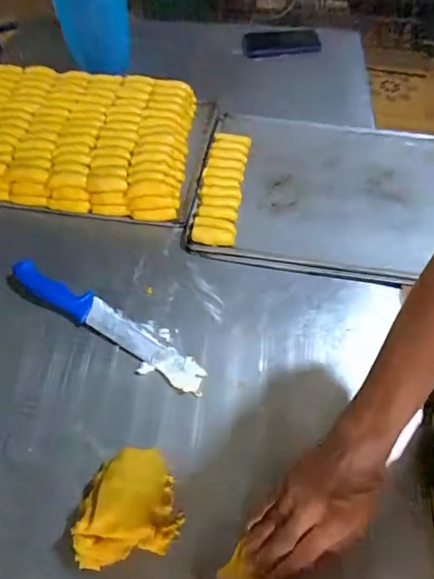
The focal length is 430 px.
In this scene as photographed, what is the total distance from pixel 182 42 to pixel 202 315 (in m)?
0.80

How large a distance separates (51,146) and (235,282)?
0.39 m

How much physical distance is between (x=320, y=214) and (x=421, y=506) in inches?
17.13

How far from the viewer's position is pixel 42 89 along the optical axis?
2.582ft

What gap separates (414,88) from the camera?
209.1 cm

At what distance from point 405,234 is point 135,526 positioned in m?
0.55

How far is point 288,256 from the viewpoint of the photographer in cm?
64.3

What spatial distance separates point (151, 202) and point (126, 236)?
74mm

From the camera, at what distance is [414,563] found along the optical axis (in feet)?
1.46

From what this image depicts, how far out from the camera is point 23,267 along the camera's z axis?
0.63 m

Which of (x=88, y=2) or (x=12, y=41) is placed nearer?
(x=88, y=2)

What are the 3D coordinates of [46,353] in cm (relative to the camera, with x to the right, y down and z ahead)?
(-22.9, 8.6, 57.8)

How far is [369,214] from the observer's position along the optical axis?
0.70 meters

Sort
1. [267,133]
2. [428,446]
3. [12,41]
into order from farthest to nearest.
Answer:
[12,41] → [267,133] → [428,446]

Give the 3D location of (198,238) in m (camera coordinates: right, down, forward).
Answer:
(-0.027, -0.078, 0.652)

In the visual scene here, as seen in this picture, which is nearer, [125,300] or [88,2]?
[125,300]

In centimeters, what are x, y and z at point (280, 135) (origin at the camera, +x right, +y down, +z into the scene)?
(11.2, -27.4, 76.5)

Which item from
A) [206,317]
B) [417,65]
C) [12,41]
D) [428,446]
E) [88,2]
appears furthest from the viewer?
[417,65]

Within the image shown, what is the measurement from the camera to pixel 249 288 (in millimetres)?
622

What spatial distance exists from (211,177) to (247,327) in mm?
265

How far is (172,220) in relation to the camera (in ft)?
2.26

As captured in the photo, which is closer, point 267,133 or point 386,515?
point 386,515

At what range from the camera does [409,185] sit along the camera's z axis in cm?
72.8
